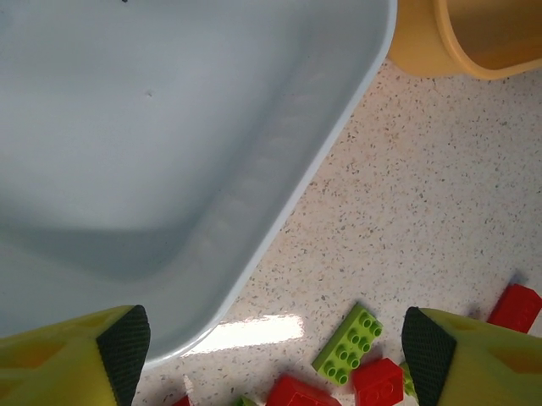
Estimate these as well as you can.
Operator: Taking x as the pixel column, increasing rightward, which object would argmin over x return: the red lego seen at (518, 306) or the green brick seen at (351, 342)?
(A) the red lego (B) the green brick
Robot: B
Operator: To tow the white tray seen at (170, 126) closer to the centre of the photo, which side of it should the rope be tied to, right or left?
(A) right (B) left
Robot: A
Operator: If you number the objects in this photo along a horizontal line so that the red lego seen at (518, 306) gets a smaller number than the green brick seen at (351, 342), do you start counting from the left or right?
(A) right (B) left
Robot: A
